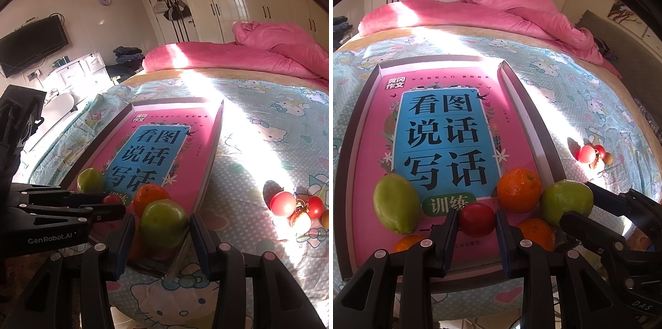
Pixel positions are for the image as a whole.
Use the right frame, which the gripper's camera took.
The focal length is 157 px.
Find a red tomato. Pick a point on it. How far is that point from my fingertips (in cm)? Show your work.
Where the fingertips would meet: at (478, 214), depth ≈ 13.1 cm
Red tomato: at (477, 219), depth ≈ 11.2 cm
Forward = object depth - fingertip depth = 11.2 - 13.1 = -1.9 cm
Right of the fingertips ≈ -0.1 cm
Down from the fingertips ≈ -0.1 cm
Total distance = √(forward² + right² + down²) = √((-1.9)² + (-0.1)² + (-0.1)²) = 1.9 cm
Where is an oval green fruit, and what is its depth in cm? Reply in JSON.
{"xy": [396, 203], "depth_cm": 10.1}
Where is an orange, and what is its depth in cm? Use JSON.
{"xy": [519, 190], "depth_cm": 12.4}
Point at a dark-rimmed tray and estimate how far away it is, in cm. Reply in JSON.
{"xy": [354, 141], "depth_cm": 13.6}
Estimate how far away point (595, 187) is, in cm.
11.5
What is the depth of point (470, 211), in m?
0.115
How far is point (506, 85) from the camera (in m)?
0.224
